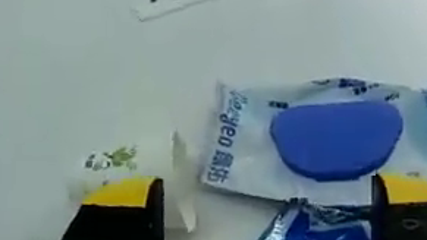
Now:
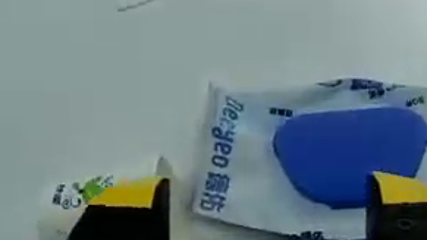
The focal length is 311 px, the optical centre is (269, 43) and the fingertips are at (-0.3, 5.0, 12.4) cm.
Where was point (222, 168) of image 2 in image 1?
[227, 147]
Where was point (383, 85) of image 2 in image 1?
[366, 83]
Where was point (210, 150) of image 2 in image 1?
[217, 132]
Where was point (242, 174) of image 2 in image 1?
[244, 153]
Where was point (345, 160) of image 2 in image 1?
[331, 143]
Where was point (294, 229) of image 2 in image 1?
[284, 195]
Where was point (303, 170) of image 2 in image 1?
[295, 150]
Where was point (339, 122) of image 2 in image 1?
[327, 113]
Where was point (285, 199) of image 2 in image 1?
[278, 173]
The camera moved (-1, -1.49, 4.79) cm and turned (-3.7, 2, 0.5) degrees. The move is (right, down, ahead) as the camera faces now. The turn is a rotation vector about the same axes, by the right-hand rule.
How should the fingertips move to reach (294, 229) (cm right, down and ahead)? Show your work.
Match in image 1: (284, 195)
Lens distortion: too large to triangulate
Depth ≈ 16.0 cm
Right of the camera ≈ 1.5 cm
Down from the camera ≈ 11.1 cm
From the fingertips = (right, down, depth) - fingertips = (1.5, 11.1, 16.0) - (-0.3, 5.0, 12.4) = (1.8, 6.1, 3.6) cm
Between the fingers? no
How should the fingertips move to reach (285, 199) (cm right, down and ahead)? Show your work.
Match in image 1: (278, 173)
Lens distortion: too large to triangulate
Depth ≈ 17.8 cm
Right of the camera ≈ 1.0 cm
Down from the camera ≈ 9.9 cm
From the fingertips = (right, down, depth) - fingertips = (1.0, 9.9, 17.8) - (-0.3, 5.0, 12.4) = (1.3, 4.9, 5.4) cm
Between the fingers? no
